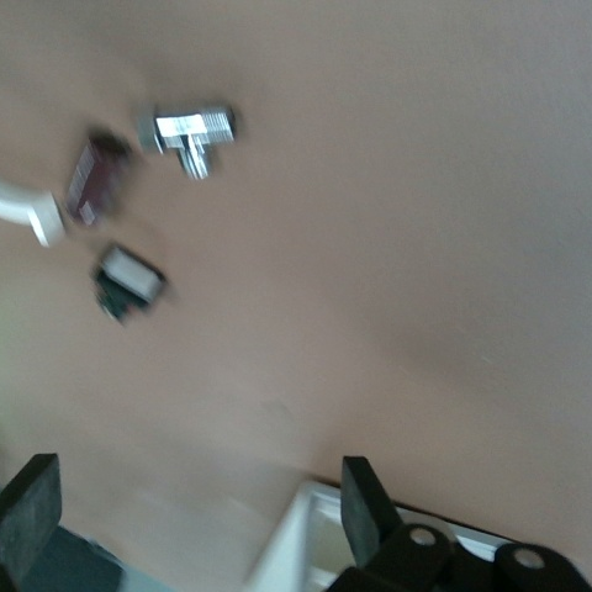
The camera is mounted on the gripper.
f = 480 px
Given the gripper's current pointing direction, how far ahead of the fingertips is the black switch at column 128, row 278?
20.3 centimetres

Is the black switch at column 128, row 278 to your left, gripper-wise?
Yes

